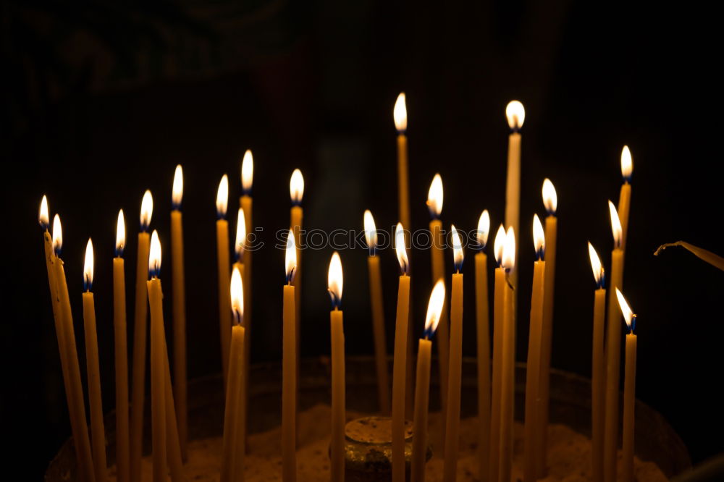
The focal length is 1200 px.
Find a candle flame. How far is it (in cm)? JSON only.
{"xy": [434, 308], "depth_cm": 63.6}
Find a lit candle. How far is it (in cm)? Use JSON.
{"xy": [546, 322], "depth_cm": 77.6}
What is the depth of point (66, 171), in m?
1.01
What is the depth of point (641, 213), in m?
1.01
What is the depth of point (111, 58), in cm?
100.1
